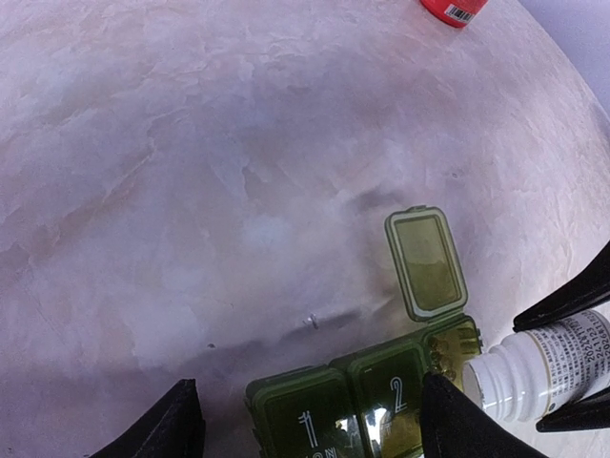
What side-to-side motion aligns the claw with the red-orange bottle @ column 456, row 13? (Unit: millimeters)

123 millimeters to the right

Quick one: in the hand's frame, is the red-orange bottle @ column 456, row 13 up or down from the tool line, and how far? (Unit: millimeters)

150 millimeters up

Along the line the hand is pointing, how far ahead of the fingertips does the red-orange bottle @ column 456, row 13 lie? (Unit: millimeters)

211 millimeters

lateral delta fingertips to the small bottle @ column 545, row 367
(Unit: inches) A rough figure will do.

3 inches to the right

